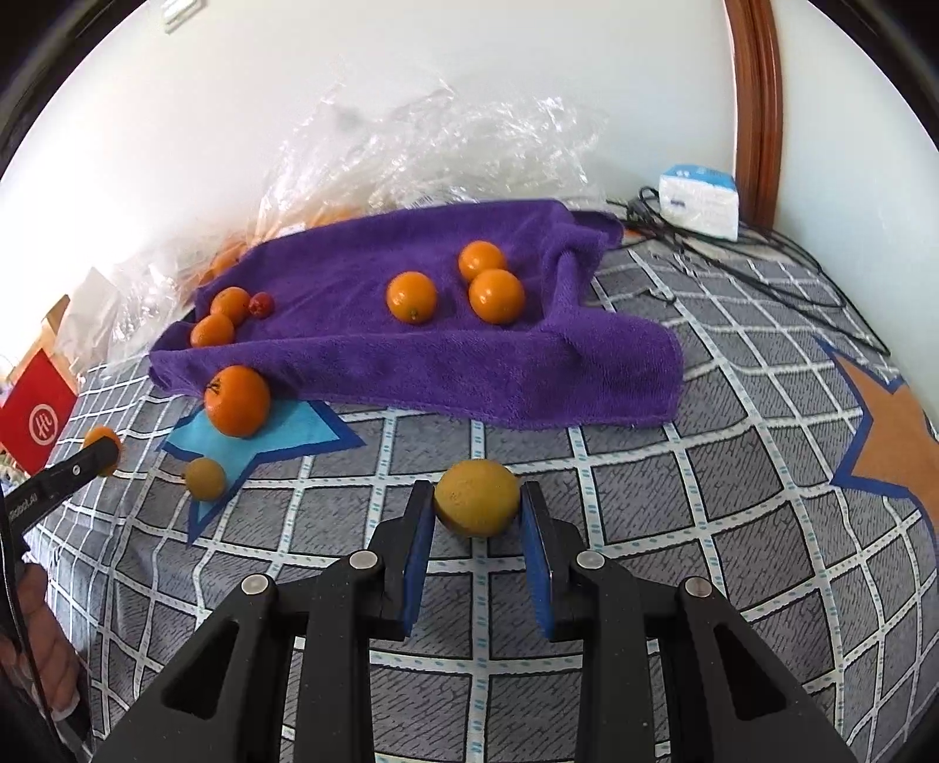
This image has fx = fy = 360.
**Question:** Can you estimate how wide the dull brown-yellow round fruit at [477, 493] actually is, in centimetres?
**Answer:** ~2.6 centimetres

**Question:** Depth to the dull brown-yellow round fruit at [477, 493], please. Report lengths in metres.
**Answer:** ~0.105 metres

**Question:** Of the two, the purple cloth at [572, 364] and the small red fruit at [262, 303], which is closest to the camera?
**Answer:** The purple cloth

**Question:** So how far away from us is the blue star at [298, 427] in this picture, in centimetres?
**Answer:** ~17.9 centimetres

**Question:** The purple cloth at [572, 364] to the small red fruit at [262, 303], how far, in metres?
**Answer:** ~0.253 metres

